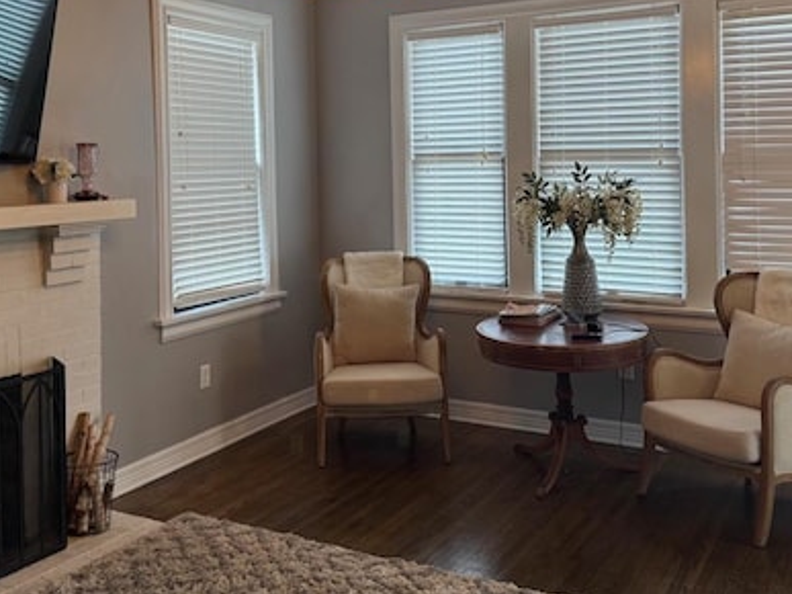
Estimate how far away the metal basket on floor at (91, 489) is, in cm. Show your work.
Edges: (107, 452), (96, 534)
Real size: about 33.3 cm
Size in pixels = sqrt((107 - 96)^2 + (534 - 452)^2) = 83 px
Focal length: about 890 px
Distance from the camera = focal length * real size / size in pixels = 890 * 33.3 / 83 = 357.1 cm
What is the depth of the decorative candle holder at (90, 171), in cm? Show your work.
Edges: (89, 142), (89, 200)
Real size: about 24.9 cm
Size in pixels = 200 - 142 = 58 px
Distance from the camera = focal length * real size / size in pixels = 890 * 24.9 / 58 = 382.1 cm
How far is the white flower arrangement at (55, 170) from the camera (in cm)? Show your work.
Edges: (30, 175), (73, 165)
Real size: about 17.9 cm
Size in pixels = sqrt((73 - 30)^2 + (175 - 165)^2) = 44 px
Distance from the camera = focal length * real size / size in pixels = 890 * 17.9 / 44 = 362.1 cm
